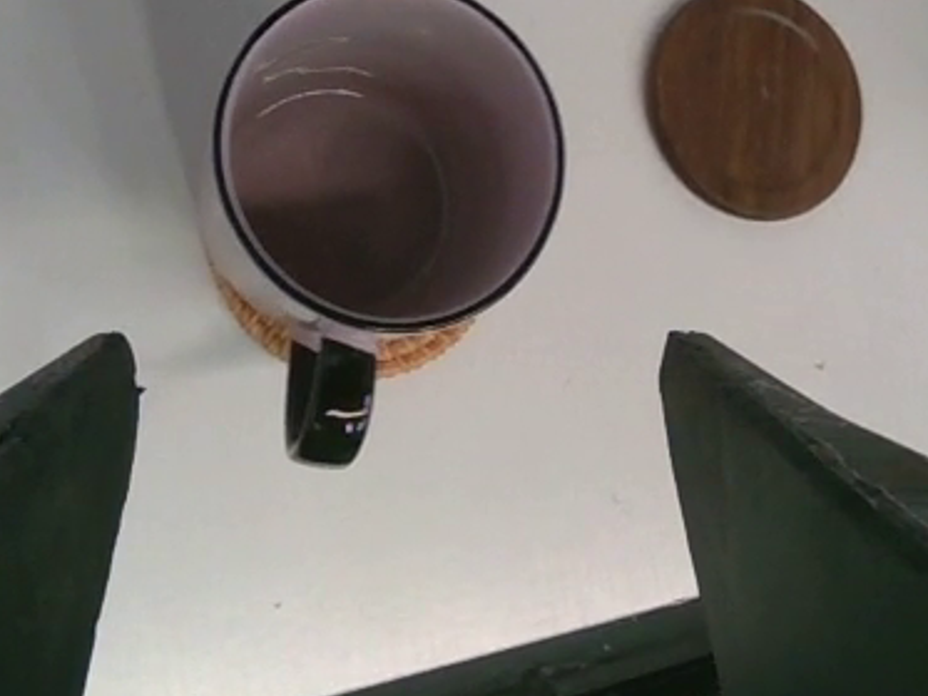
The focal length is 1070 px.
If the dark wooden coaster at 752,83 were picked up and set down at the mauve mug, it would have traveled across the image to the left.
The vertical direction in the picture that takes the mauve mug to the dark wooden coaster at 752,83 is up.
